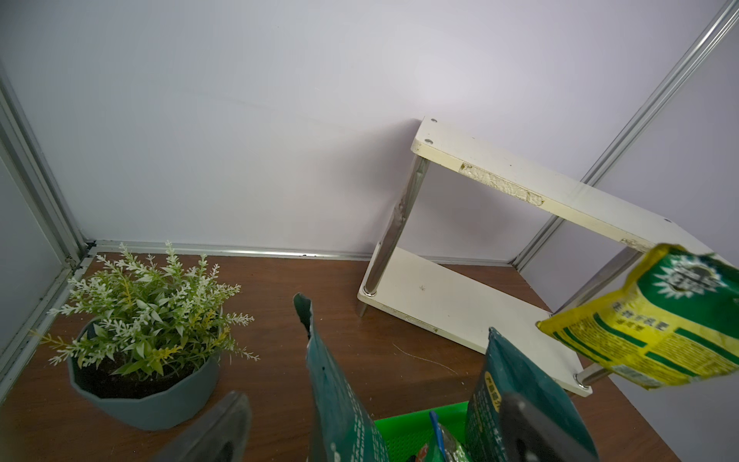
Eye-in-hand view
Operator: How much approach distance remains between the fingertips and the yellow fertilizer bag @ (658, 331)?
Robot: About 0.149 meters
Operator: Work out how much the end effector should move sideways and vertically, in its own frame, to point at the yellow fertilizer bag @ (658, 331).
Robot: 0.310 meters to the right, then 0.110 meters down
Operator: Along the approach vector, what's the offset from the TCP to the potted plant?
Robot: About 0.107 meters
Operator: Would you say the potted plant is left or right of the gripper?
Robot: Left
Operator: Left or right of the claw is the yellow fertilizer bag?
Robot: Right
